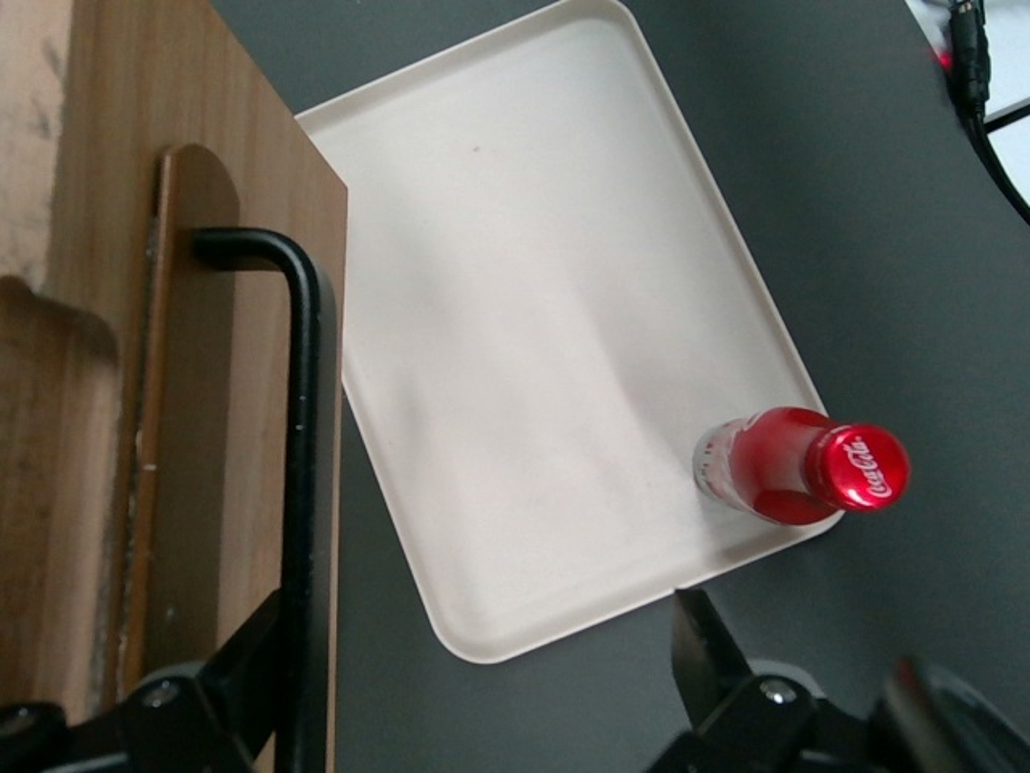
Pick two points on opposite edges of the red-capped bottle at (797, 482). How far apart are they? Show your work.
Physical span ≈ 5.0 cm
Endpoints: (787, 526), (814, 413)
Span in pixels = √((814 - 787)² + (526 - 413)²) = 116 px
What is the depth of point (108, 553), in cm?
12.0
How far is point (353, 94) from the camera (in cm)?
42.7
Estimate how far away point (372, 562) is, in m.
0.396
